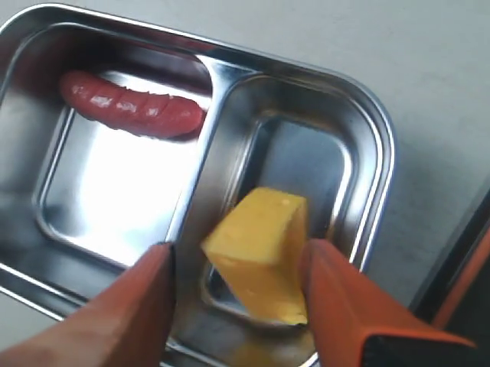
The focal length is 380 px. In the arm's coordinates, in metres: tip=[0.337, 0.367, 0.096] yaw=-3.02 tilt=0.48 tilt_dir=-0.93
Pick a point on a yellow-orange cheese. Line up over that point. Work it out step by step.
Yellow-orange cheese: at (254, 248)
Going straight down, the gripper lands at: (261, 251)
Offset right in the image: about -0.003 m
Offset up in the image: about 0.000 m
Image right, in the arm's axes = (cos(yaw), sin(yaw)) = (cos(-3.02), sin(-3.02)) = (-0.993, -0.121)
Image up, in the arm's axes = (-sin(yaw), cos(yaw)) = (0.121, -0.993)
Move = offset right * image right + offset up * image up = -0.003 * (-0.993, -0.121) + 0.000 * (0.121, -0.993) = (0.003, 0.000) m
Target = tip + move = (0.337, 0.367) + (0.003, 0.000) = (0.340, 0.367) m
Length of the move = sqrt(0.003^2 + 0.000^2) = 0.003 m
Lined up to begin with (within 0.02 m)? 0.003 < 0.02, so yes
